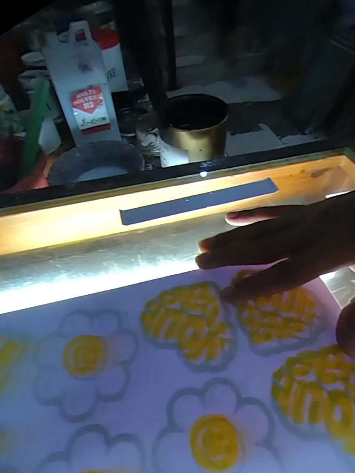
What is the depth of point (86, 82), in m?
0.483
